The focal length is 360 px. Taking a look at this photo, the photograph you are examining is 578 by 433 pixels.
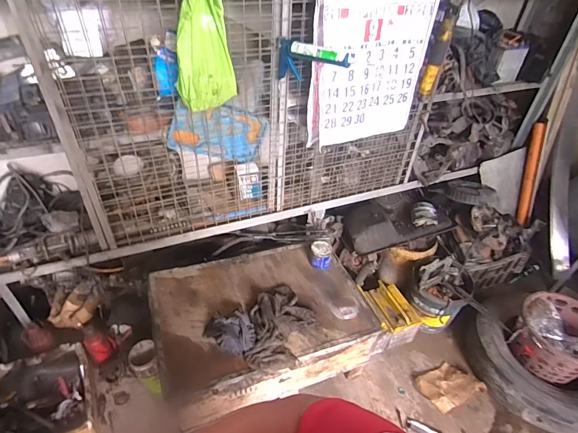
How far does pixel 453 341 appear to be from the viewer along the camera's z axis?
6.193ft

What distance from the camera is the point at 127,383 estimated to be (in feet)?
5.299

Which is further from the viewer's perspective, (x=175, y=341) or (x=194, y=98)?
(x=175, y=341)

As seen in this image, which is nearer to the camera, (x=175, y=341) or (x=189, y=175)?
(x=175, y=341)

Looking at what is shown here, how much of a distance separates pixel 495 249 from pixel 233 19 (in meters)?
1.737

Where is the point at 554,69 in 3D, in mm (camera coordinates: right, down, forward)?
(1436, -797, 1936)

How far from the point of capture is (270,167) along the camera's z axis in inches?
63.68

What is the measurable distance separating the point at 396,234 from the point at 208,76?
4.061ft

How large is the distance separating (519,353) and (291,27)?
1.768 metres

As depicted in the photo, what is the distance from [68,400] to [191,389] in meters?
0.591

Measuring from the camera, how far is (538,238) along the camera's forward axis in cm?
235.5

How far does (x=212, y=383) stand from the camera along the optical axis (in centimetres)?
124.3

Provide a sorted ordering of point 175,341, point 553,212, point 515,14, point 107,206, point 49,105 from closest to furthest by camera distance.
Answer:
1. point 49,105
2. point 175,341
3. point 107,206
4. point 515,14
5. point 553,212

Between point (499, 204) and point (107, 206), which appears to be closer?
point (107, 206)

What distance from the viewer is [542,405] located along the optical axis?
1553 millimetres

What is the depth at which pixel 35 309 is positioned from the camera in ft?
5.594

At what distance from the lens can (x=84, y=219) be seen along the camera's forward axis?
1.444 meters

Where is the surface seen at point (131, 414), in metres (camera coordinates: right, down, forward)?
(-0.691, 0.866, 1.567)

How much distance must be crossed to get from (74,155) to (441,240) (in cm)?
181.8

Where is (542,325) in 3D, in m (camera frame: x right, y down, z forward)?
(1.165, 0.500, 1.649)

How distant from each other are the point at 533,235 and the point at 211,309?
6.996 ft

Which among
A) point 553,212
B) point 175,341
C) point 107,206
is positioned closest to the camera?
point 175,341

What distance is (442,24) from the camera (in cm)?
142.3
